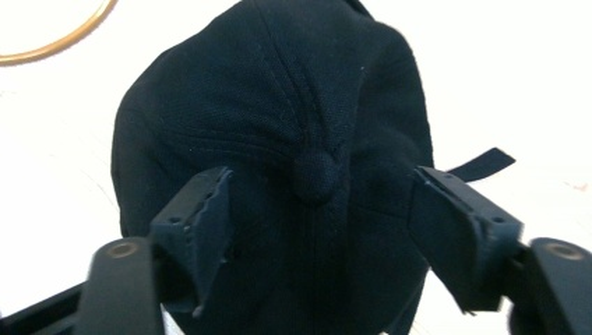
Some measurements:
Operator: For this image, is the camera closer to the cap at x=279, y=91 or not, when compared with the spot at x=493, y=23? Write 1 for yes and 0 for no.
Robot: 1
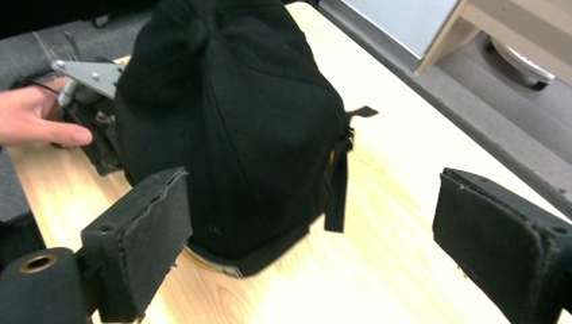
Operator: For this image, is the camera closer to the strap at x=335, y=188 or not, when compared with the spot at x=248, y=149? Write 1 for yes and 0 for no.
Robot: 0
